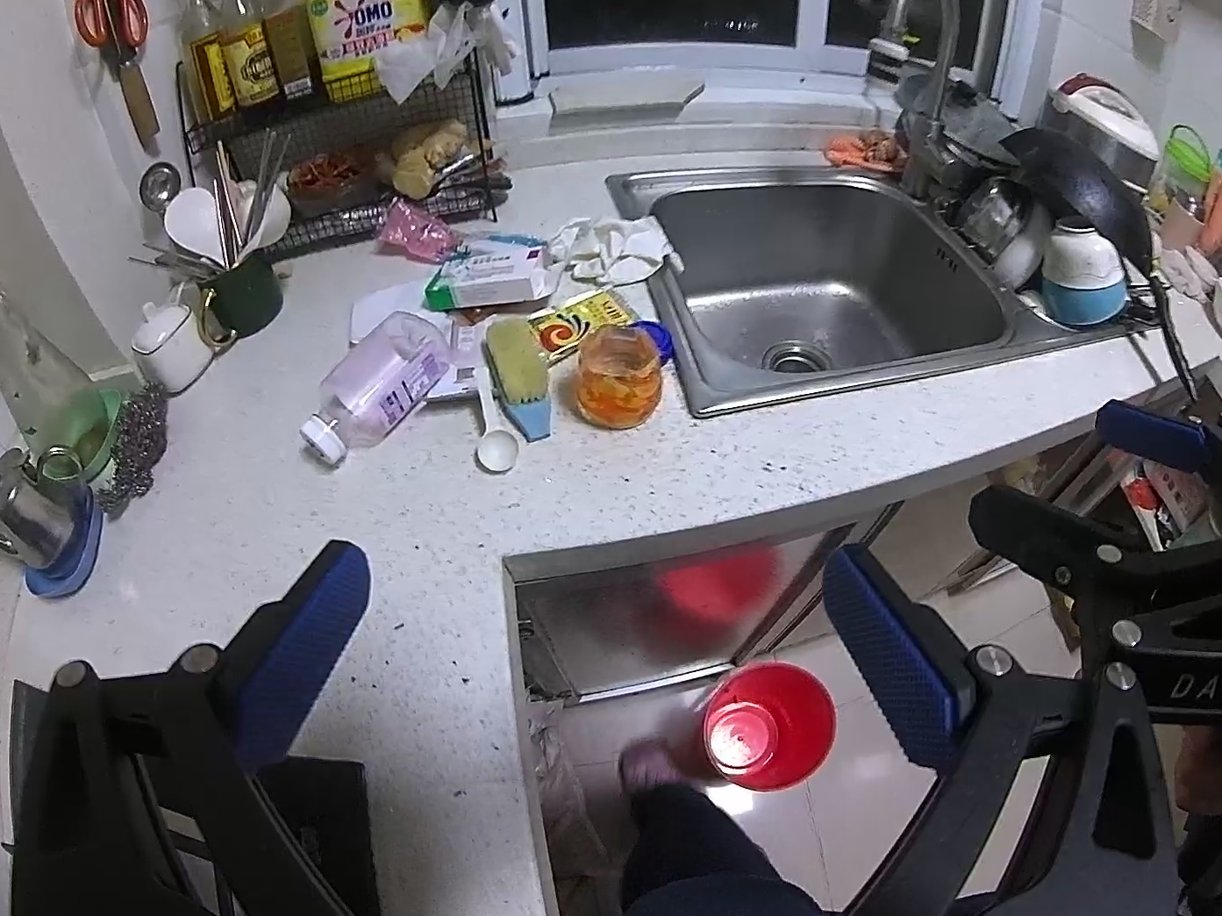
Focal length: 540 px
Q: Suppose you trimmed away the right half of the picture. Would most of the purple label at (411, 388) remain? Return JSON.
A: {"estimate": "yes"}
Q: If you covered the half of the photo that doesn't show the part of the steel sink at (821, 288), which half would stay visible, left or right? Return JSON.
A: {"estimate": "right"}
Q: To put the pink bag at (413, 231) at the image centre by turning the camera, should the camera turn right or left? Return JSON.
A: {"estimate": "left"}
